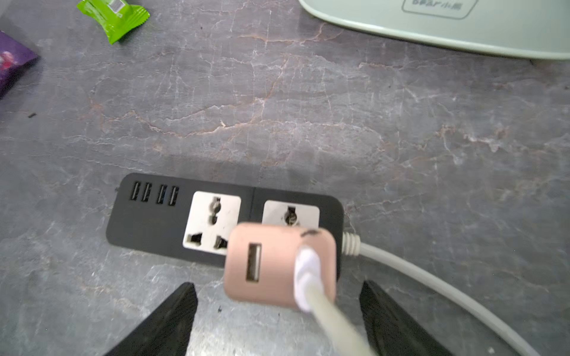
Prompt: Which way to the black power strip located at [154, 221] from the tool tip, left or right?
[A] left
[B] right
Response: [A] left

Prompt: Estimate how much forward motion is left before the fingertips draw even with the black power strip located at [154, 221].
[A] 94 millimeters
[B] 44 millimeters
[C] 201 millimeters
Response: [B] 44 millimeters

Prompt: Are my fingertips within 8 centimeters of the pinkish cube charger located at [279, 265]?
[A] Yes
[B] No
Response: [A] Yes

